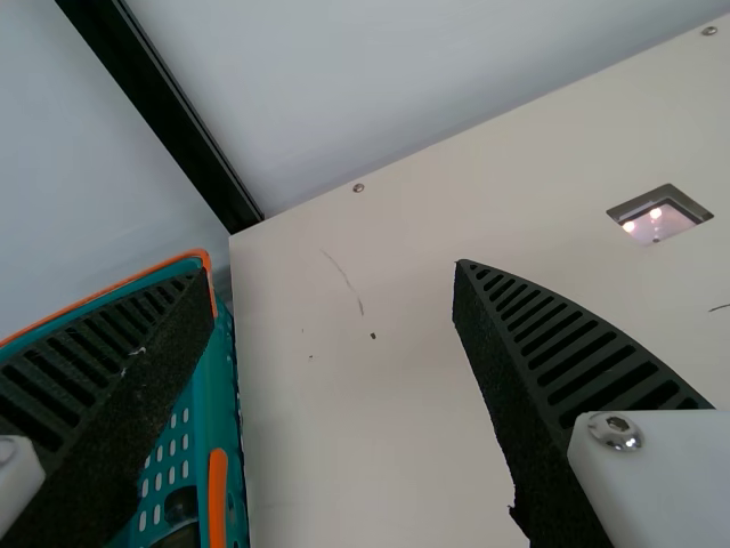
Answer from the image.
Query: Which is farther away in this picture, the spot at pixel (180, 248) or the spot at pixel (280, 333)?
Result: the spot at pixel (180, 248)
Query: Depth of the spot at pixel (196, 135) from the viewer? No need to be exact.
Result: roughly 45 centimeters
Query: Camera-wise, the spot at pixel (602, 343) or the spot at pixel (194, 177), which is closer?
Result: the spot at pixel (602, 343)
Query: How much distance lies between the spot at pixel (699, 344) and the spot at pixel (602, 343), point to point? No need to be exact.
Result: roughly 28 centimeters
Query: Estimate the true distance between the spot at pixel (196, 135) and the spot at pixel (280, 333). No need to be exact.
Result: roughly 22 centimeters
